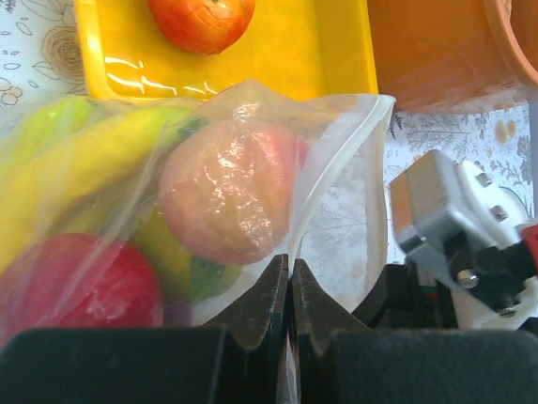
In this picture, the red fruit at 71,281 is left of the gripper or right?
Should be left.
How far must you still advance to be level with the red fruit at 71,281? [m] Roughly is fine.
Roughly 0.01 m.
